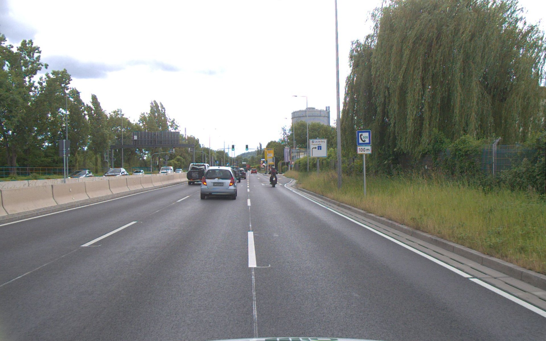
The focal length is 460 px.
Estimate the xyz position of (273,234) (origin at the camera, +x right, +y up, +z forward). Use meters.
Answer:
(-0.09, -1.52, 11.05)

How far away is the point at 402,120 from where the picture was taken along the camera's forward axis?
23.7 meters

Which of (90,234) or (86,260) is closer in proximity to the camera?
(86,260)

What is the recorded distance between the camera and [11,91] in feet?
129

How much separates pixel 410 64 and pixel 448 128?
3787 mm

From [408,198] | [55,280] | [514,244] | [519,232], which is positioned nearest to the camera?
[55,280]

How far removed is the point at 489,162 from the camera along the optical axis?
16.5 metres

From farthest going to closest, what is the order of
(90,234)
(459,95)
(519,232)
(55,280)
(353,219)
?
1. (459,95)
2. (353,219)
3. (90,234)
4. (519,232)
5. (55,280)

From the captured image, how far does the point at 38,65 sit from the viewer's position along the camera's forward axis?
61142 millimetres

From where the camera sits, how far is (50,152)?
76226mm

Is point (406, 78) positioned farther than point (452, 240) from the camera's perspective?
Yes

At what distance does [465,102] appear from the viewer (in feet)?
75.6

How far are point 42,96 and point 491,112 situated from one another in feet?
193

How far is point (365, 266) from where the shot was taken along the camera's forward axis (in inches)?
286

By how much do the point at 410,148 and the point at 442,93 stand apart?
3.04 metres

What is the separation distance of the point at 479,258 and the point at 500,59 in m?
21.4

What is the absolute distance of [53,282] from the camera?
618 cm

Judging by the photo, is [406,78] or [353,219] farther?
[406,78]

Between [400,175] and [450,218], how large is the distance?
38.9 feet

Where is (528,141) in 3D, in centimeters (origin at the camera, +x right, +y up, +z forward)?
(761, 75, 1390)

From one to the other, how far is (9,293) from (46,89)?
68618 millimetres

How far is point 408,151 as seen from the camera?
23900 millimetres

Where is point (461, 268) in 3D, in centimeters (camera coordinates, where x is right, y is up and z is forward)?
(293, -153, 731)
